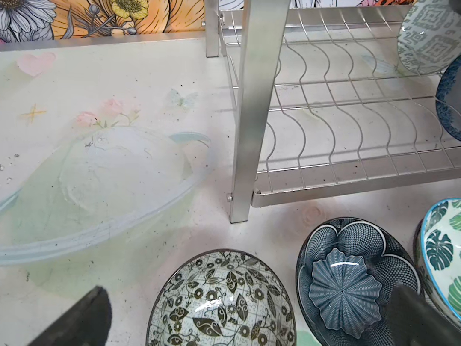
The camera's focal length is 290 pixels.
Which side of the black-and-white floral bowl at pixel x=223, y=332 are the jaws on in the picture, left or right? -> right
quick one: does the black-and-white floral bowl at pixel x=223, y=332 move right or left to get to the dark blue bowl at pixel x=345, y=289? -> right
